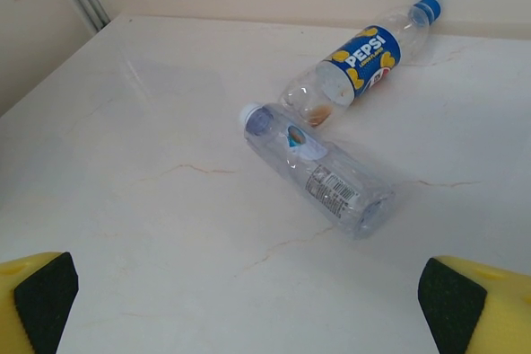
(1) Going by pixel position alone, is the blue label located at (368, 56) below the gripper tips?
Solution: no
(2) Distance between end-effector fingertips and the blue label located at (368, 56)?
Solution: 33.5 cm
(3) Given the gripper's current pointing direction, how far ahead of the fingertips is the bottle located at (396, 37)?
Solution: 36.6 cm
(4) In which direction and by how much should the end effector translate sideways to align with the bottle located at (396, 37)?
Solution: 18.0 cm to the right
